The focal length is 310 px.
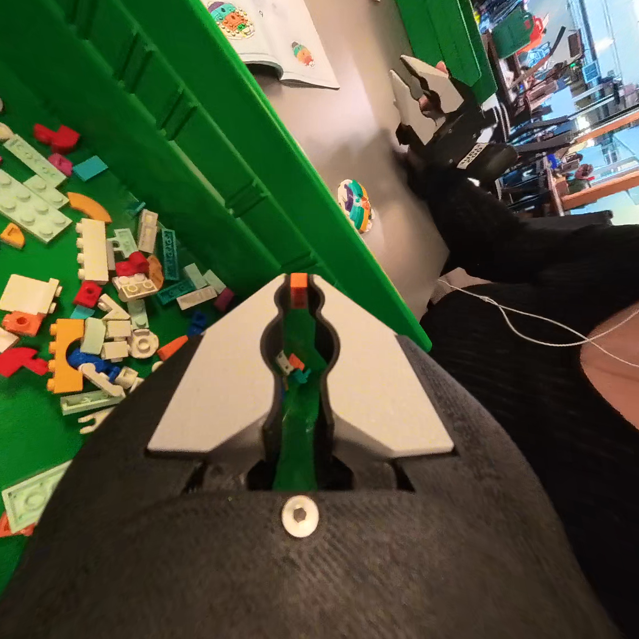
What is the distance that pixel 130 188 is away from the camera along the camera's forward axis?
0.166m

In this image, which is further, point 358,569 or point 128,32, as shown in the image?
point 128,32

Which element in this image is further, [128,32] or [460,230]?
[460,230]

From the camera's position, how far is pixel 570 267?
0.372m

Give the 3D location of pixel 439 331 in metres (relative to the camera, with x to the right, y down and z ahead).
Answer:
(0.144, 0.013, 0.376)

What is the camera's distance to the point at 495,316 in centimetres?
35.9

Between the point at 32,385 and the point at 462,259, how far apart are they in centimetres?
61.3

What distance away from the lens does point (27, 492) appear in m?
0.115

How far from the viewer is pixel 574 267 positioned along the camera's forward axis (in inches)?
14.46

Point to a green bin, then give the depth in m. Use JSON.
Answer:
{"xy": [183, 74], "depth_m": 0.119}

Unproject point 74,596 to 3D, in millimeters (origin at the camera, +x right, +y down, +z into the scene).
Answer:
(-34, 38, 42)

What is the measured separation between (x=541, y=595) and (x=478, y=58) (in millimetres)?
997

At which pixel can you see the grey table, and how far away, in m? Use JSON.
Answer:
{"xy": [333, 133], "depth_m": 0.354}

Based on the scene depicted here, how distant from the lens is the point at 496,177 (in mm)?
388

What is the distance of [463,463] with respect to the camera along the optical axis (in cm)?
6.5

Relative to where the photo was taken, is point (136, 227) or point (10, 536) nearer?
point (10, 536)

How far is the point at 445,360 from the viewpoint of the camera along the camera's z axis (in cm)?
33.5

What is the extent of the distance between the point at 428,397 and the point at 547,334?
1.011ft

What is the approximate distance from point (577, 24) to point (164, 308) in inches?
268.23
